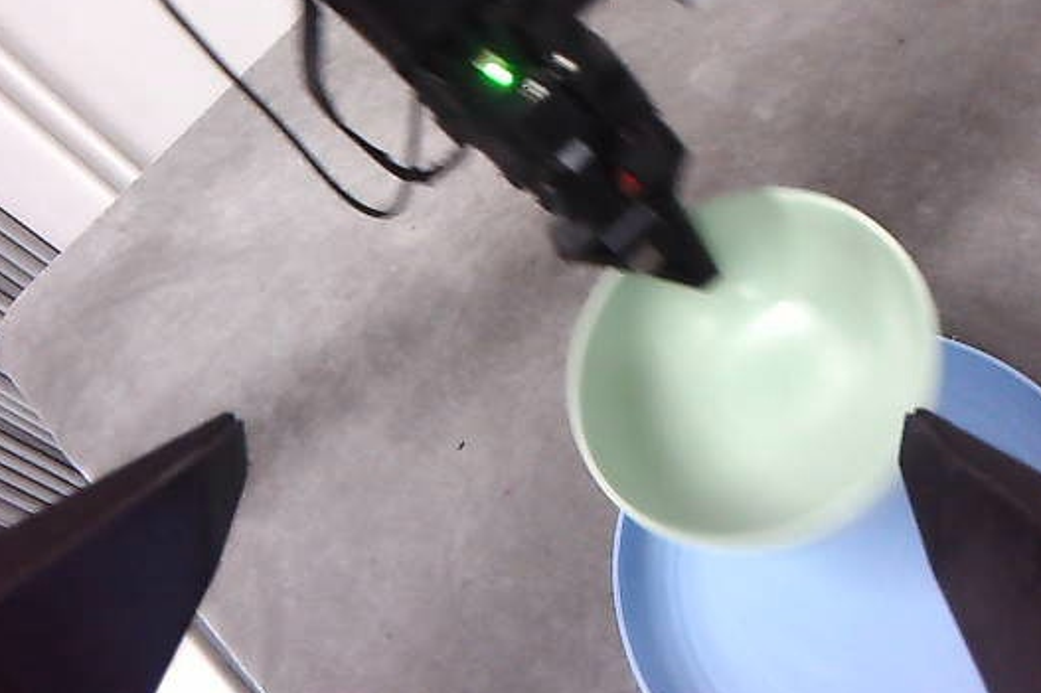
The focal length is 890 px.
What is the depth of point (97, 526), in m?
0.091
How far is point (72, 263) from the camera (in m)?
0.766
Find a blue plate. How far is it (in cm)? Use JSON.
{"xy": [840, 618], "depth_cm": 36.1}
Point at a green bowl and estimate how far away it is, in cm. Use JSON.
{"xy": [739, 405], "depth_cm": 34.3}
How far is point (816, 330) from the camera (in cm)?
34.1
